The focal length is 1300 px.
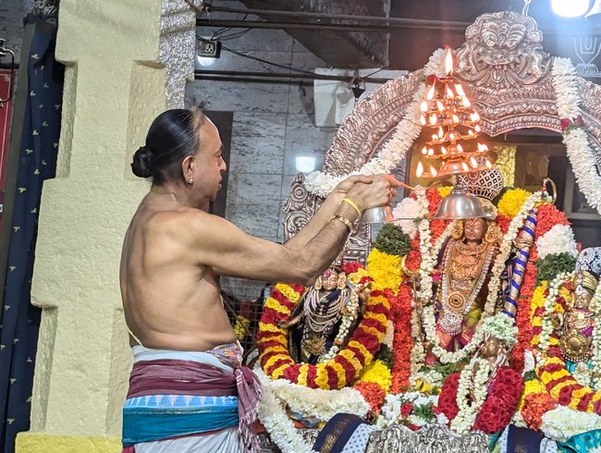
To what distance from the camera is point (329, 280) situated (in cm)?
655

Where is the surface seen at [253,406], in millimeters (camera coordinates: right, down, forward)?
(-163, 622, 4528)

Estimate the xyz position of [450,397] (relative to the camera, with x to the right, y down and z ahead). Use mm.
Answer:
(711, 808, 6257)

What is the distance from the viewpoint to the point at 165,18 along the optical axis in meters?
6.06

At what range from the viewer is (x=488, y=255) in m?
6.67

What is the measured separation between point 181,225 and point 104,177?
174 centimetres

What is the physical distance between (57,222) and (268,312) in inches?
50.8

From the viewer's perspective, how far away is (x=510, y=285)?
21.5ft

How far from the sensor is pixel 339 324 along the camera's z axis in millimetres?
6614

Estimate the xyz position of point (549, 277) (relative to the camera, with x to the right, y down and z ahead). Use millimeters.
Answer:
(1216, 249, 6443)

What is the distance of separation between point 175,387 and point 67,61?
2300mm

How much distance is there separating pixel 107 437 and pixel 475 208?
200 cm

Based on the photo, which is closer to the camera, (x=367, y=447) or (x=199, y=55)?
(x=367, y=447)

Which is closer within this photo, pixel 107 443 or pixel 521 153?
pixel 107 443

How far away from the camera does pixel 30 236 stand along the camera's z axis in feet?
20.3

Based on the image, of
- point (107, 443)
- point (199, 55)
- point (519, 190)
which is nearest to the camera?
point (107, 443)

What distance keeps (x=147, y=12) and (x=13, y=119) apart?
0.84 m

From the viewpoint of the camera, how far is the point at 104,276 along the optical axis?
19.6 ft

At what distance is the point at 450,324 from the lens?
21.9 ft

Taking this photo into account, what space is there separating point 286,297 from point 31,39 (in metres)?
1.85

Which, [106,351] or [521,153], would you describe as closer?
[106,351]

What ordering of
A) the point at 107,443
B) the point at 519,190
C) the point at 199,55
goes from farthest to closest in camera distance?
the point at 199,55 → the point at 519,190 → the point at 107,443

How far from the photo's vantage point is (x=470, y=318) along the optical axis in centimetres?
670
